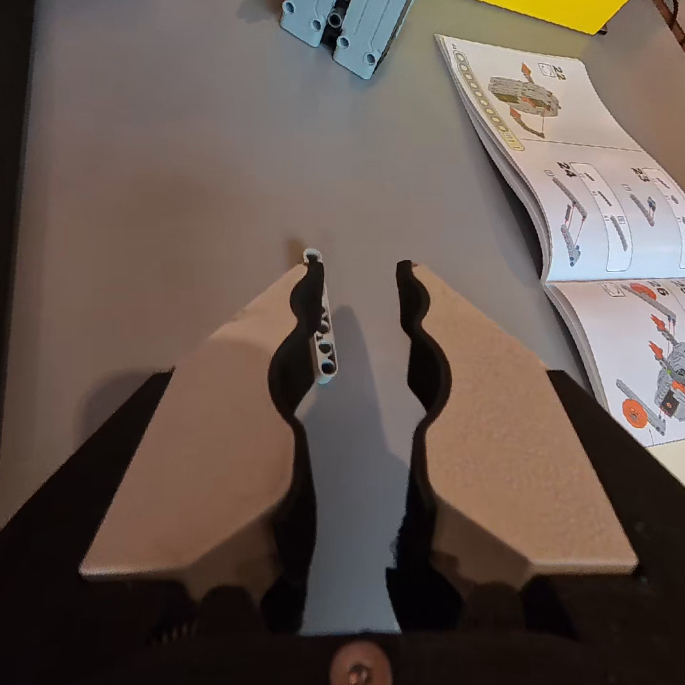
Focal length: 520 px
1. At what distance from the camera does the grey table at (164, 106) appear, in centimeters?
That's 22.6 cm.
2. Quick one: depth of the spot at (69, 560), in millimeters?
I'd say 68 mm.
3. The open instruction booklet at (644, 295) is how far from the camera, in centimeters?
Maybe 26.9 cm.
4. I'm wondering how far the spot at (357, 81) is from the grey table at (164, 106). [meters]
approx 0.106 m
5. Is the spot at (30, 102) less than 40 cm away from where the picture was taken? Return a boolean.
true
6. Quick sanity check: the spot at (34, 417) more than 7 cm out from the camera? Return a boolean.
true
